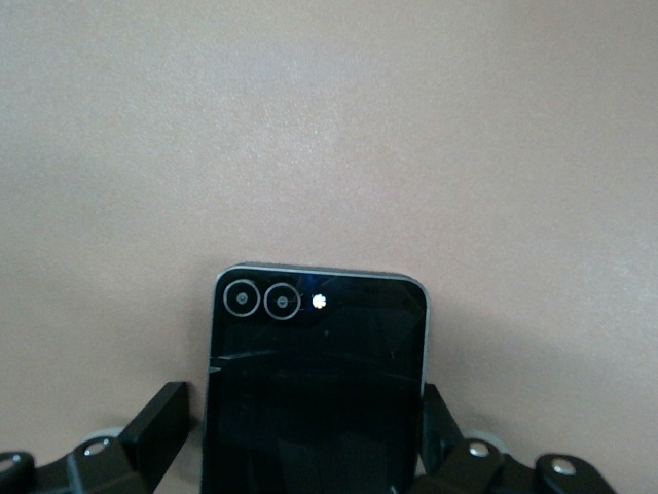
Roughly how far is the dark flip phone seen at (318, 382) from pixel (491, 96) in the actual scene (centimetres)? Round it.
Straight line: 12 centimeters.
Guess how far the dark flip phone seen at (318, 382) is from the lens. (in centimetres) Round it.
Close to 14 centimeters.
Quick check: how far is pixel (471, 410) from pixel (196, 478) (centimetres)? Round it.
Looks like 11 centimeters.
